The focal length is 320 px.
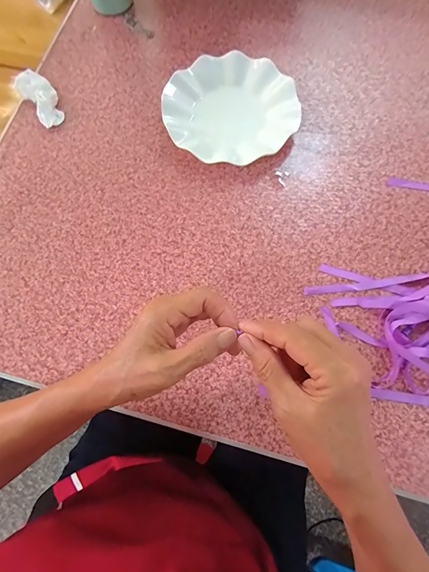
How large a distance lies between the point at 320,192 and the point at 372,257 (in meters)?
0.108

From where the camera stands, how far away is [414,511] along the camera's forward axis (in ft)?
3.054

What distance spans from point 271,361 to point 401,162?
0.365m

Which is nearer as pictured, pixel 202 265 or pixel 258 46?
pixel 202 265

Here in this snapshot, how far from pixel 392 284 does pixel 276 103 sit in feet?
0.948

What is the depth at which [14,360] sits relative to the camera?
37.3 cm

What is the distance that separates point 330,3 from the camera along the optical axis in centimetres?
52.0

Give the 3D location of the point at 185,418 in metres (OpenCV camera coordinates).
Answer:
(-0.032, 0.143, 0.350)

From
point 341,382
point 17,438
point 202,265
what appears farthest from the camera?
point 202,265

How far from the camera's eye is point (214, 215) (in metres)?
0.422

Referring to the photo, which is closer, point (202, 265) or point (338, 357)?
point (338, 357)

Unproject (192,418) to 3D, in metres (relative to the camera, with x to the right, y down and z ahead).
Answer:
(-0.024, 0.143, 0.351)

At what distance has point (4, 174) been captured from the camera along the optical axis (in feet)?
1.446

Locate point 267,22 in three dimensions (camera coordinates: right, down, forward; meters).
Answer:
(0.084, -0.416, 0.512)

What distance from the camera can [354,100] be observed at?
473 mm

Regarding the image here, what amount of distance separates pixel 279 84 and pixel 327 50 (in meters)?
0.120

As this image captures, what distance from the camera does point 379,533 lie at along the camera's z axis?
21.7cm

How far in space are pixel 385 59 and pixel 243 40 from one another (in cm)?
21.6

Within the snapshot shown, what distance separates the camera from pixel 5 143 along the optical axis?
17.89 inches

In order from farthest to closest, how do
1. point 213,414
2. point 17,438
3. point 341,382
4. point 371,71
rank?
point 371,71 > point 213,414 > point 17,438 > point 341,382

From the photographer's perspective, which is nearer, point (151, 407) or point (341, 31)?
point (151, 407)

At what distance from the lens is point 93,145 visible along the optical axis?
1.492 ft

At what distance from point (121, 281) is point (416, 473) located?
1.253 ft
